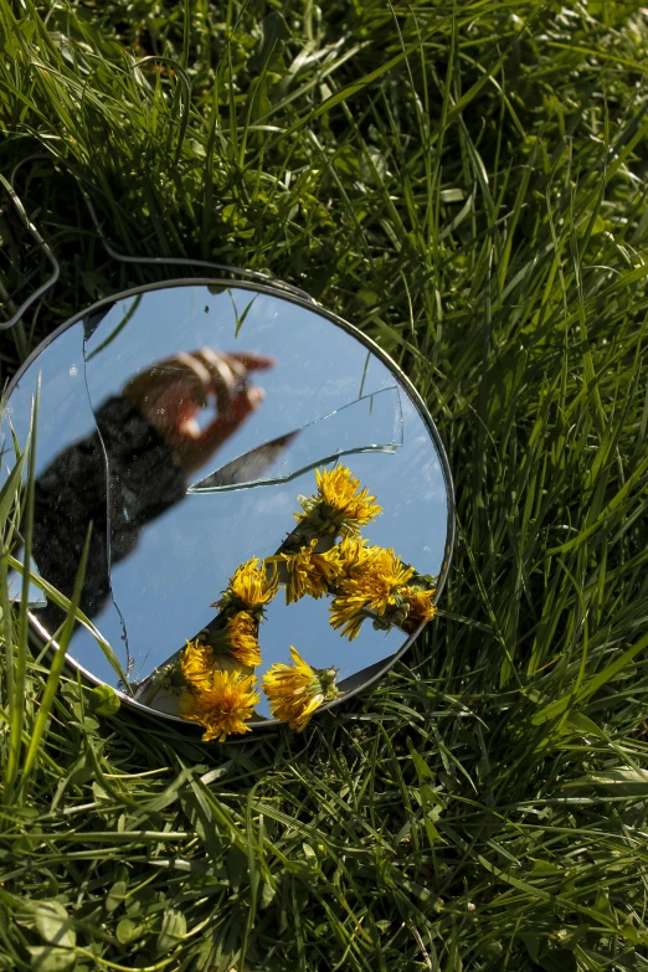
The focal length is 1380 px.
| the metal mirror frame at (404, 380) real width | 18 cm |
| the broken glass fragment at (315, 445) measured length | 9 cm |
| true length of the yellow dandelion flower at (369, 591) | 4 cm |
